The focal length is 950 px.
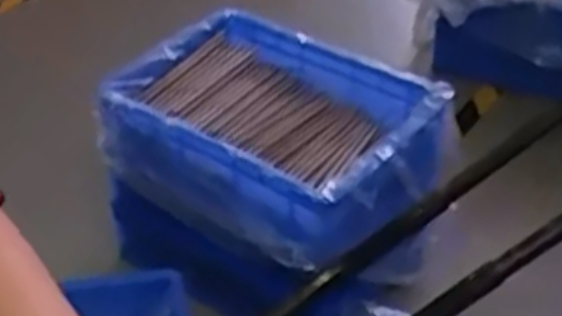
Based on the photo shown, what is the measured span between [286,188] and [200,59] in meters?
0.350

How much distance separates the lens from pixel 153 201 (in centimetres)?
128.3

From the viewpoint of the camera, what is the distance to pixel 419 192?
4.085ft

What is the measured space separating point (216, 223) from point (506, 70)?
0.780 m

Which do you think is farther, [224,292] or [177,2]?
[177,2]

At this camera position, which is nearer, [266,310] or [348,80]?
[266,310]

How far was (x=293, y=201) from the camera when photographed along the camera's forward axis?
3.866 feet

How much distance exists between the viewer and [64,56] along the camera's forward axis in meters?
2.074

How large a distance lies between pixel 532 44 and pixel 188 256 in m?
0.787

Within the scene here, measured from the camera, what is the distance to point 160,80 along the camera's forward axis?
137.7 cm

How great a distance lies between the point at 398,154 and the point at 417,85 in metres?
0.154

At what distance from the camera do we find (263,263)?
1231 millimetres

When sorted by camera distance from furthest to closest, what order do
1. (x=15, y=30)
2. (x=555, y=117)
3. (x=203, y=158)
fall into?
1. (x=15, y=30)
2. (x=555, y=117)
3. (x=203, y=158)

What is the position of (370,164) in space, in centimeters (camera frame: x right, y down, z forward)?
(11.0, 0.7, 117.2)

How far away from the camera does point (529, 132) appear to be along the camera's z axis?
1.719 m

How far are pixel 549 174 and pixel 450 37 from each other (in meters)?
0.359

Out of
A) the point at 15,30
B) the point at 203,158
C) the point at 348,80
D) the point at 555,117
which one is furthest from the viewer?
the point at 15,30

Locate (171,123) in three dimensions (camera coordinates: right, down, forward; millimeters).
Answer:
(-141, -45, 1226)

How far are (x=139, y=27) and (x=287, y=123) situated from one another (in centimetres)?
86.6

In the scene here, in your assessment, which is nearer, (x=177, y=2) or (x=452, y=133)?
(x=452, y=133)

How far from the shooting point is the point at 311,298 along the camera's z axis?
1.216m

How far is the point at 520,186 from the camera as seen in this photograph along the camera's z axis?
1531 mm

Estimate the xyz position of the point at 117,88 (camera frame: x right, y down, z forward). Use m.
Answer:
(-0.222, -0.094, 1.282)
